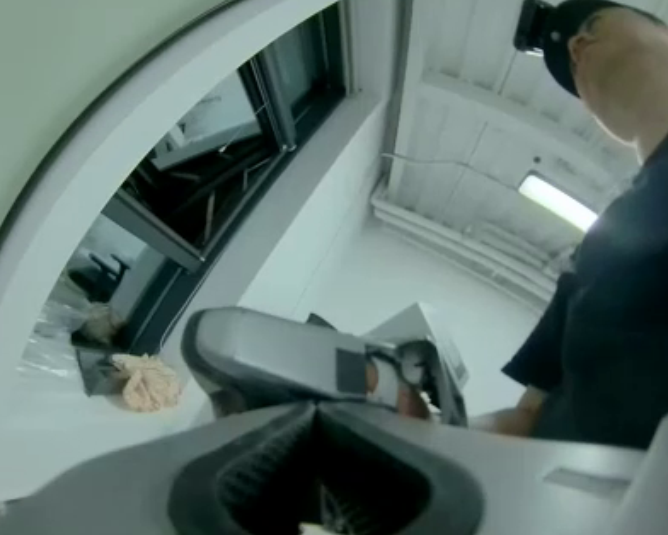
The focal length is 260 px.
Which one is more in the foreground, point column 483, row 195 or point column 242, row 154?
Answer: point column 242, row 154
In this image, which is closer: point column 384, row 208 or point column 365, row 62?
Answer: point column 365, row 62
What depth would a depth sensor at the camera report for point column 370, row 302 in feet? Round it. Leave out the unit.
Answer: 8
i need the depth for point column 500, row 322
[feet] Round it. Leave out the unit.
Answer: 8
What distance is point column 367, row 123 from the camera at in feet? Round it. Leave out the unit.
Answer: 5
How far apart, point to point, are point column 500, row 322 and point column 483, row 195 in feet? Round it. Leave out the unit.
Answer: 4
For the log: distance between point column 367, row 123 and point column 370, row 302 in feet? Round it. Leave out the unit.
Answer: 5
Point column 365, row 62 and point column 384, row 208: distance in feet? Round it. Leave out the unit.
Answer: 4
